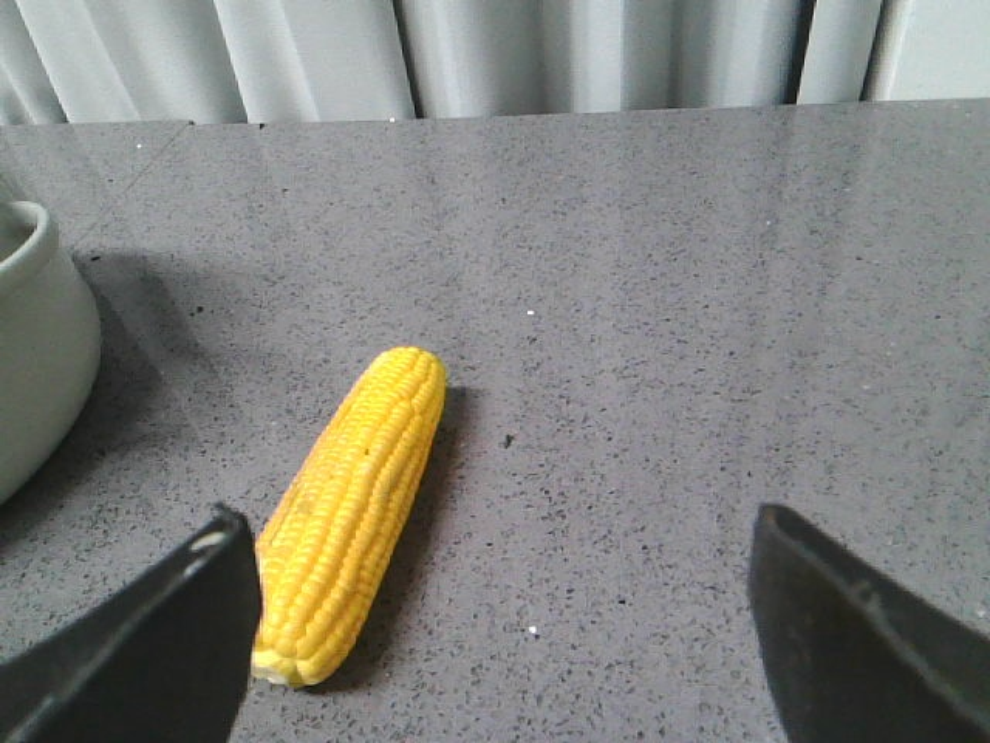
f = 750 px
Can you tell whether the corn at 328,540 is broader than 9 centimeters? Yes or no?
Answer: no
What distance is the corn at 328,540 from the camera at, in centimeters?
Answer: 28.0 centimeters
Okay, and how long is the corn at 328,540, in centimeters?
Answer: 15.1 centimeters
